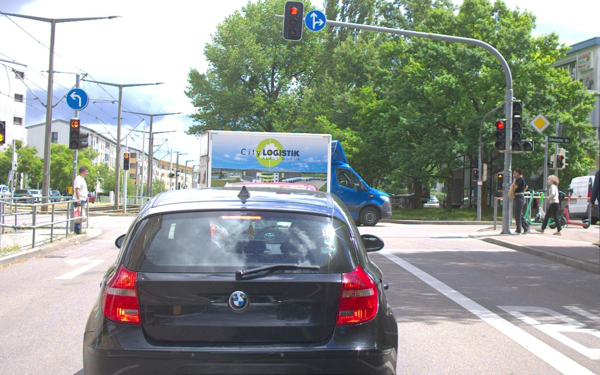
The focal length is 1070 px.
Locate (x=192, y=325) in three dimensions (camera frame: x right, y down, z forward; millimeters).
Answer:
(-521, 696, 5276)

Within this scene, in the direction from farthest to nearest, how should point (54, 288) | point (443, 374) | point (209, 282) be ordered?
point (54, 288) > point (443, 374) > point (209, 282)

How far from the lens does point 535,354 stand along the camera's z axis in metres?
9.40

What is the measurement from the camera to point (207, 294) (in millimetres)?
5328

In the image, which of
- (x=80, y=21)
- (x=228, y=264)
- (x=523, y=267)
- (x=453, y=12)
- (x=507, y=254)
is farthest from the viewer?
(x=453, y=12)

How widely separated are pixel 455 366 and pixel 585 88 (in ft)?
173

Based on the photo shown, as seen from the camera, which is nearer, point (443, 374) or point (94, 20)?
point (443, 374)

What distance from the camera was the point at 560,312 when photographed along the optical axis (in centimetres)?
1251

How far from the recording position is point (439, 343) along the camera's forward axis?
986 cm

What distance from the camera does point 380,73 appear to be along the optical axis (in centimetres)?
6987

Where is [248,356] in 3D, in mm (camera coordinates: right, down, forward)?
(-245, 844, 5266)

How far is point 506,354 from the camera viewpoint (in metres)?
9.28

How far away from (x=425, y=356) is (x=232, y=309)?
4.17 m

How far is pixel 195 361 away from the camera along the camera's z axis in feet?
17.2

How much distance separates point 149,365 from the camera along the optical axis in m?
5.30

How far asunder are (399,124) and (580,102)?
10.3m

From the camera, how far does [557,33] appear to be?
189 ft

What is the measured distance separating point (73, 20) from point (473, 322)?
44.5 metres

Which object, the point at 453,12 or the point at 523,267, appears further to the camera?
the point at 453,12

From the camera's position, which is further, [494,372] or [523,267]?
[523,267]

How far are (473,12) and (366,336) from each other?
5727cm

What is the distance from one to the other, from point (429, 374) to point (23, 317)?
4996mm

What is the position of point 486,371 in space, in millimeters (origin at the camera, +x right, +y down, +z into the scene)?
(1485, 1473, 8452)
